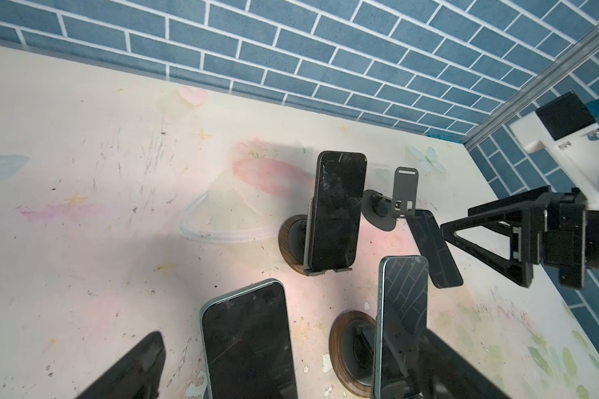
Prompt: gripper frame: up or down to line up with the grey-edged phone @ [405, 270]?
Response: down

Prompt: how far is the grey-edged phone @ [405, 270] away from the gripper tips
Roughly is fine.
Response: about 23 cm

